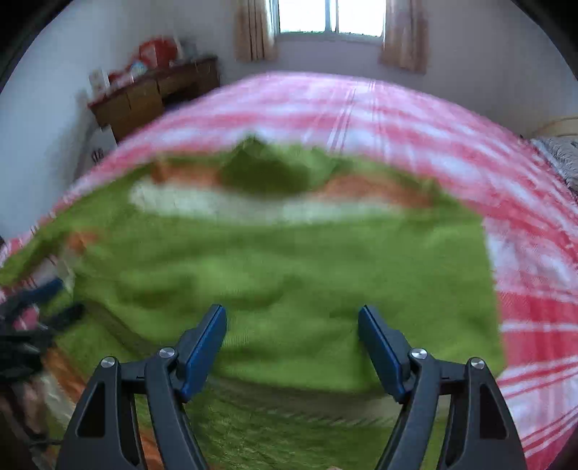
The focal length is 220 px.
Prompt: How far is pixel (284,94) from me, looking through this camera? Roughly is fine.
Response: 0.53 meters

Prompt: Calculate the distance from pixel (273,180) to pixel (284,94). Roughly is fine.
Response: 0.50 meters

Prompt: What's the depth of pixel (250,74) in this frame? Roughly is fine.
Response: 1.60 meters

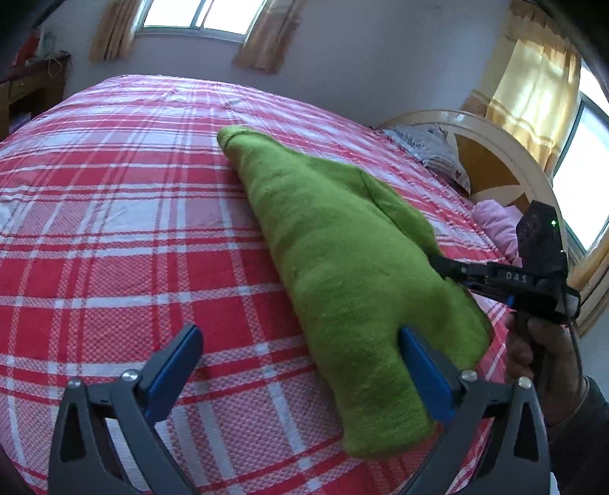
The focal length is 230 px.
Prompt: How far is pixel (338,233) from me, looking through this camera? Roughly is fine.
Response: 0.13 meters

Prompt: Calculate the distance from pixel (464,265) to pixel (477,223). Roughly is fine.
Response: 0.77 meters

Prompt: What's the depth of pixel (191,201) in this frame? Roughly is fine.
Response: 0.19 meters

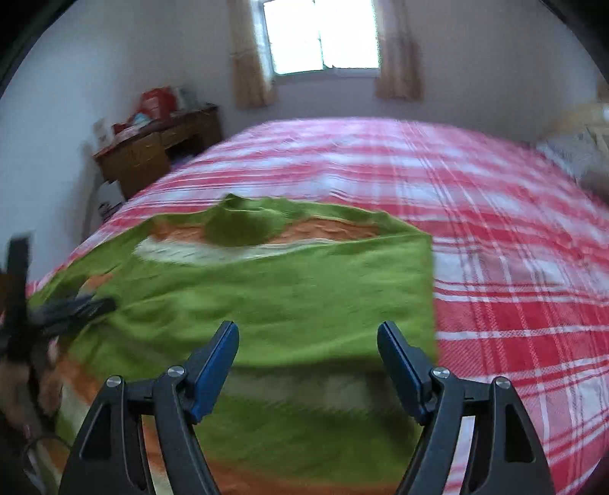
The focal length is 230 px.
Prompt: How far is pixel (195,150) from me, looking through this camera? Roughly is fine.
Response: 1.85 meters

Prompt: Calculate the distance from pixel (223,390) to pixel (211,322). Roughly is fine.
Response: 0.06 meters

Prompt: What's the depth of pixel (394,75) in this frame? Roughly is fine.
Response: 1.27 meters

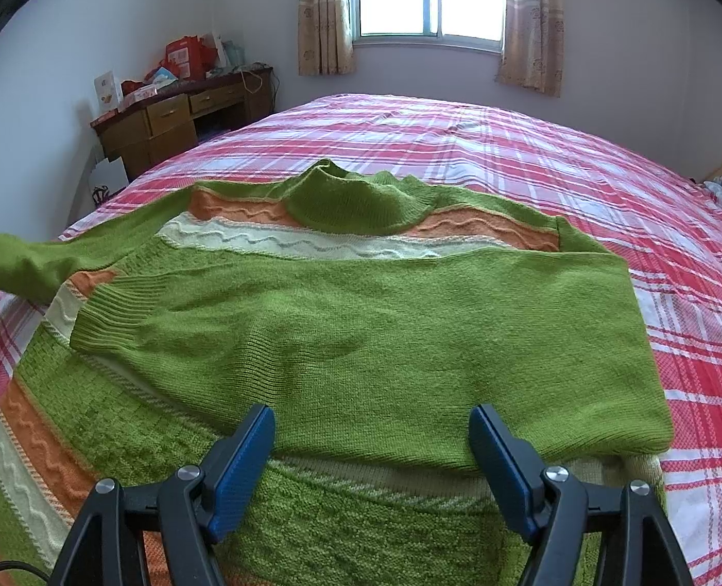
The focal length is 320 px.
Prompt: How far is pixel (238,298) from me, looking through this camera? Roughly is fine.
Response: 0.17 meters

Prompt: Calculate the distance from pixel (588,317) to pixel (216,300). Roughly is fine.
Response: 0.21 meters

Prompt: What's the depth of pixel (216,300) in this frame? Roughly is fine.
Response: 0.17 meters

